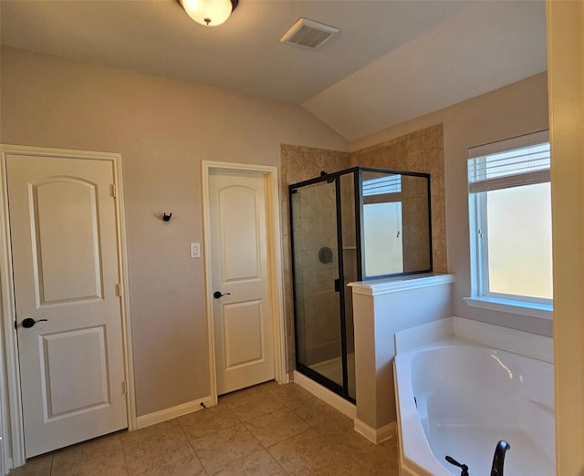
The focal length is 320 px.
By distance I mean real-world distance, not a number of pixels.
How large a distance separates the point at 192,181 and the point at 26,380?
1758mm

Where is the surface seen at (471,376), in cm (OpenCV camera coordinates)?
(129, 99, 229)

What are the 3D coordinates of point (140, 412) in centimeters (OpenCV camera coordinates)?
(-116, 133, 243)

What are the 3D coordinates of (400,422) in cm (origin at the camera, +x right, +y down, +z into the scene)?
(54, 92, 159)

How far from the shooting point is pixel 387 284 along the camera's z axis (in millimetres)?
2221

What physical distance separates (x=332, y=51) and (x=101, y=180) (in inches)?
74.3

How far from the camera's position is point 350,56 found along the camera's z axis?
7.61ft

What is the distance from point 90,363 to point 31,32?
2167mm

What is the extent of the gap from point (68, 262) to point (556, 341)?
262 centimetres

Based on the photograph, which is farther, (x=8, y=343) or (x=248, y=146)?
(x=248, y=146)

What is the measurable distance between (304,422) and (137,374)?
1.32m

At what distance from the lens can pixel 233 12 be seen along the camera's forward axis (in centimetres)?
181

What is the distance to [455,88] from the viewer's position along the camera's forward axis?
2.42 metres

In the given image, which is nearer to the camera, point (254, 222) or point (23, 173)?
point (23, 173)

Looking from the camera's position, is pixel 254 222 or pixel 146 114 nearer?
pixel 146 114

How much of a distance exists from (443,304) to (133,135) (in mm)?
2769

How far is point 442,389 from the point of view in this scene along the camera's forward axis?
87.8 inches

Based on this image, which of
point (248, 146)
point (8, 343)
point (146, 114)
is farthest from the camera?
point (248, 146)

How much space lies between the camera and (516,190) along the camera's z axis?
2.30 m

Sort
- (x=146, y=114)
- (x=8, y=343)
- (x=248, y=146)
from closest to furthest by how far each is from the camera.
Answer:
1. (x=8, y=343)
2. (x=146, y=114)
3. (x=248, y=146)

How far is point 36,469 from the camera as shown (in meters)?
2.02

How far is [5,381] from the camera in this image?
2.01m

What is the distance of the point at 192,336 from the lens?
2.63 m
